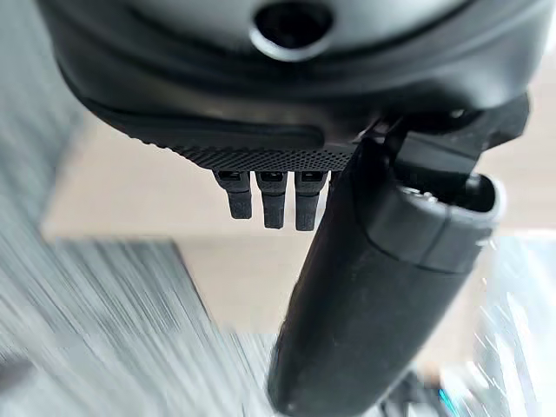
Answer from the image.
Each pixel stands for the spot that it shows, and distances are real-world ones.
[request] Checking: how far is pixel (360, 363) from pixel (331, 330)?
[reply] 0.017 meters
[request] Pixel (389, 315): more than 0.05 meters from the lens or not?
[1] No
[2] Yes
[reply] [2]
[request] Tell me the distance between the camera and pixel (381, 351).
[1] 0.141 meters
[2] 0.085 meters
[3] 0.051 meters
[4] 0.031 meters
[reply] [2]
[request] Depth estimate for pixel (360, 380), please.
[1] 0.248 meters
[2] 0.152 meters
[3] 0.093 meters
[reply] [3]
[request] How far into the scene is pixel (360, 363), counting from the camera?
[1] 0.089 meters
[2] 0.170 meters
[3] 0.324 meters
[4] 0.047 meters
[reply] [1]
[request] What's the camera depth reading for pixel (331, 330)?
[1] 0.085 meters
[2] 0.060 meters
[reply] [1]
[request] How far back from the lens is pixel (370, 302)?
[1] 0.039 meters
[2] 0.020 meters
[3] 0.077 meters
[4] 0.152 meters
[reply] [3]
